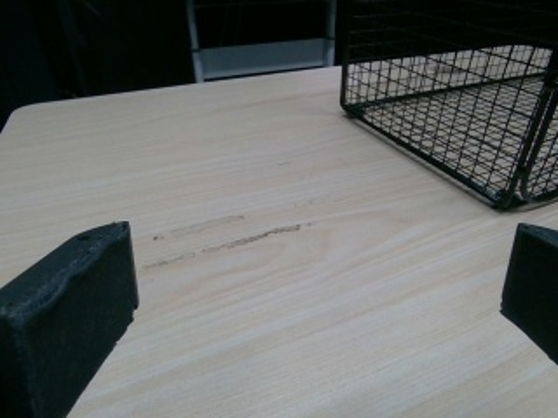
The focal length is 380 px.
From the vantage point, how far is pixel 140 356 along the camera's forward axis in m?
0.174

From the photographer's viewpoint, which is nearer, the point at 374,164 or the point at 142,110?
the point at 374,164

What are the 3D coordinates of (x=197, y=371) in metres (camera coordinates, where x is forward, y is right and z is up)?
(0.166, -0.036, -0.072)

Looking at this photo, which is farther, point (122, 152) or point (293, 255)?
point (122, 152)

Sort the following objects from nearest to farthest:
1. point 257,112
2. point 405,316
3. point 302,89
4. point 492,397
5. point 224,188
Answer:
1. point 492,397
2. point 405,316
3. point 224,188
4. point 257,112
5. point 302,89

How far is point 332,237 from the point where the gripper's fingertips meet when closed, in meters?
0.131

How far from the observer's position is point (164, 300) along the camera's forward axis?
203 mm

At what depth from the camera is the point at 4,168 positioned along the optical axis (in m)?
0.347

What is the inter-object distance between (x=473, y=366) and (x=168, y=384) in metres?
0.132

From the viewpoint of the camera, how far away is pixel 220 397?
15.6cm

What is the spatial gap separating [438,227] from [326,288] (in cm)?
9.4

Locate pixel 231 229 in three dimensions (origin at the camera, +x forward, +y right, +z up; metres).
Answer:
(0.255, -0.032, -0.013)

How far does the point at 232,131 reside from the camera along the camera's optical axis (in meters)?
0.395

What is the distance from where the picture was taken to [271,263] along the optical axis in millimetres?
223

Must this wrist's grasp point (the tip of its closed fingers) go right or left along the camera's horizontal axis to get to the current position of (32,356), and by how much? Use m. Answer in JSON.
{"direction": "left", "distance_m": 0.048}

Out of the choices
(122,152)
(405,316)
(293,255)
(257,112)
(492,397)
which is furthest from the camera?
(257,112)

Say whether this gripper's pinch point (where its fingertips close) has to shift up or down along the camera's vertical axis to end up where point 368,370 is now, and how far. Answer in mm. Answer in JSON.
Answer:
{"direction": "down", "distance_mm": 63}

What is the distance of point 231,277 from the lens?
215 mm

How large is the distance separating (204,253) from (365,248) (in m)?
0.099

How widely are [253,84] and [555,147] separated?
36.8 centimetres

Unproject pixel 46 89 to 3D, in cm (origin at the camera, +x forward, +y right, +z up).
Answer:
(137.8, -84.3, 43.3)

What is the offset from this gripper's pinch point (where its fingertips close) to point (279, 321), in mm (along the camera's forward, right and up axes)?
(74, -11, -48)

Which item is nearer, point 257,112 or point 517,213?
point 517,213

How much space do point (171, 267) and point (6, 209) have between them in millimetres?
159

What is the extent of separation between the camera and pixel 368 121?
385 millimetres

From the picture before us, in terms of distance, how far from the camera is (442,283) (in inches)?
8.05

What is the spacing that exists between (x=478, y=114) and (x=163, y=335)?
0.389m
